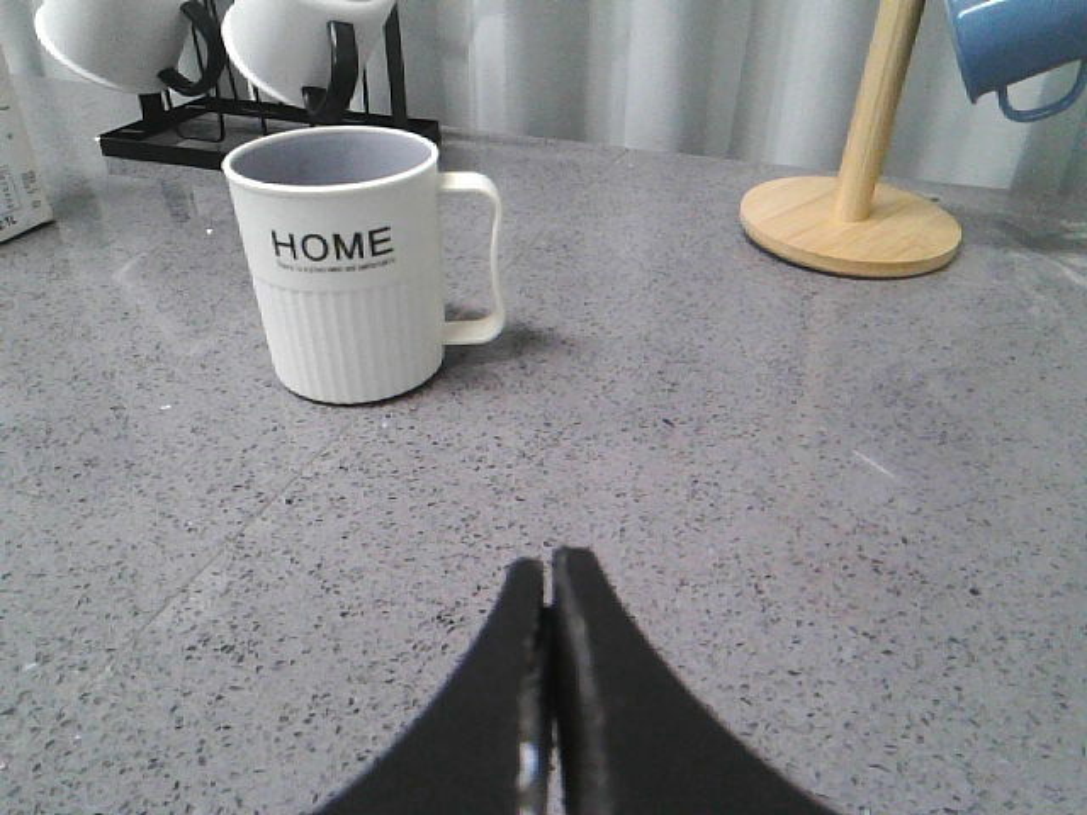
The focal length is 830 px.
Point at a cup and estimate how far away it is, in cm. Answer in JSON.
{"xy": [333, 202], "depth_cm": 30.0}
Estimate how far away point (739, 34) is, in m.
0.664
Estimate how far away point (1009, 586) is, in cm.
27.6
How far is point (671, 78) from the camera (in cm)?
67.2
